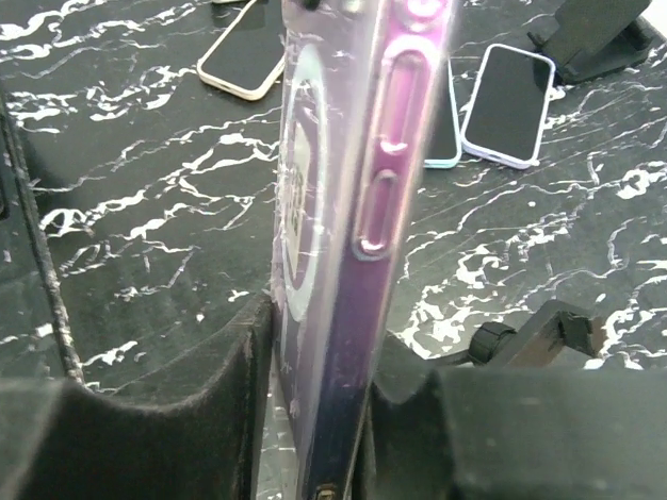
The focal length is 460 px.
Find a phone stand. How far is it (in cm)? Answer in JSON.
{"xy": [599, 42], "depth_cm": 46.2}
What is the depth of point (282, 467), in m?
0.330
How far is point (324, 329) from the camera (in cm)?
7.2
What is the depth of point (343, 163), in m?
0.060
